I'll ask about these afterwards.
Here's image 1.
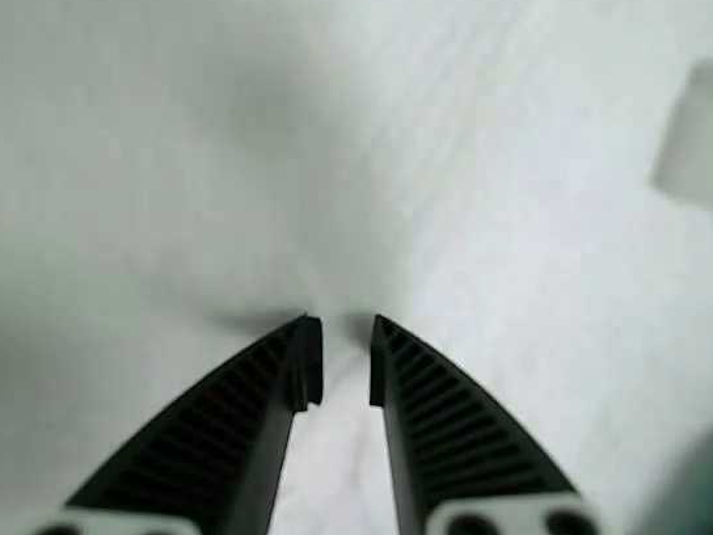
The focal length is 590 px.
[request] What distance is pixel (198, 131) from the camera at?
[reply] Approx. 5.4 in.
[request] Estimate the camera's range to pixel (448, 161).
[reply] Approx. 5.9 in.
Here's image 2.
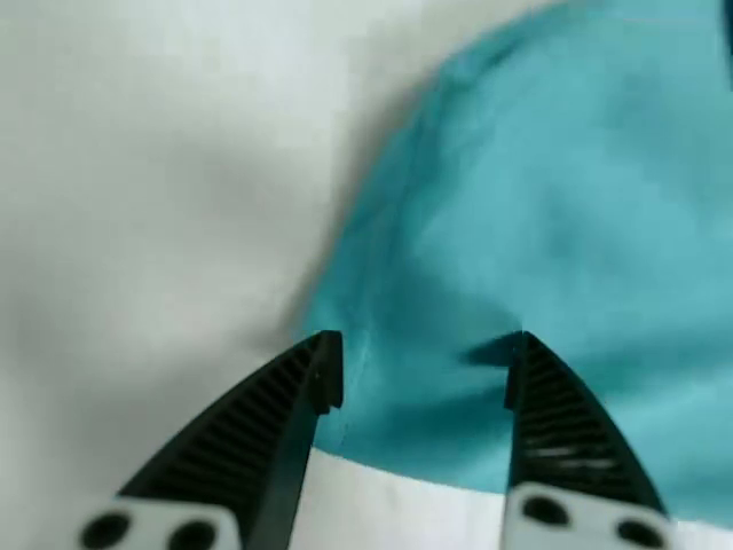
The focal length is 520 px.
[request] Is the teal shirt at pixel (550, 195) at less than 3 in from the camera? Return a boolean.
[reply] False
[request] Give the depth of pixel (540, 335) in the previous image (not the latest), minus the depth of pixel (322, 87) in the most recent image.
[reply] 1.1 in.
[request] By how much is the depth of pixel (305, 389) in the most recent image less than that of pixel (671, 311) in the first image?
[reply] 2.3 in.
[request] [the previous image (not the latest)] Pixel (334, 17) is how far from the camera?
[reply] Approx. 5.3 in.
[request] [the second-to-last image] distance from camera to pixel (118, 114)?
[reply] Approx. 5.3 in.
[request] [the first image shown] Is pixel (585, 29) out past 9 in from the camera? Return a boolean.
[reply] False
